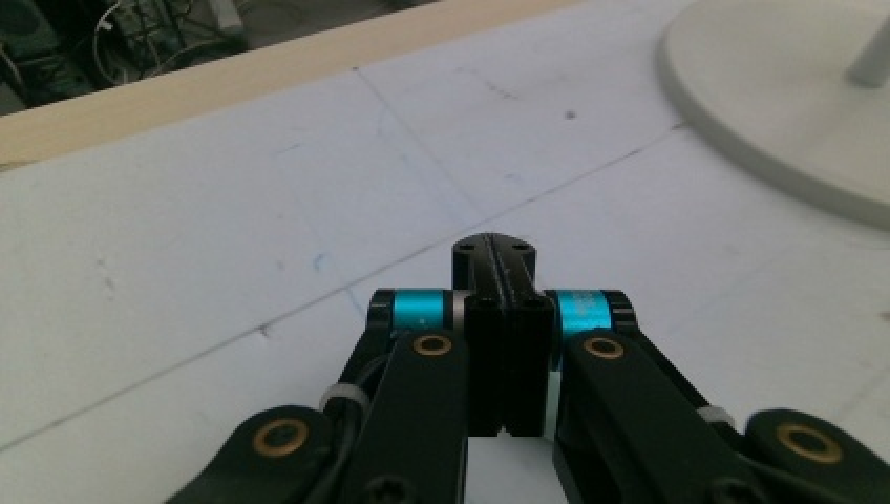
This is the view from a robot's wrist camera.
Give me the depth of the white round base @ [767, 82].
~24.3 cm.
